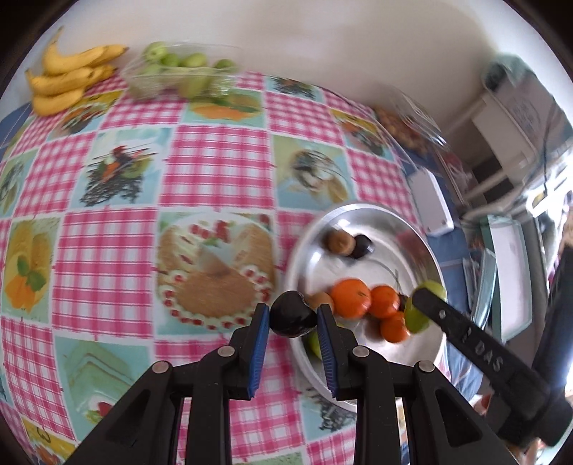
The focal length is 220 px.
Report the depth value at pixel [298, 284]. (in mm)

196 millimetres

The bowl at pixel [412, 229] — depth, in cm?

26.1 centimetres

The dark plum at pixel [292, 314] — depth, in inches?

4.9 inches

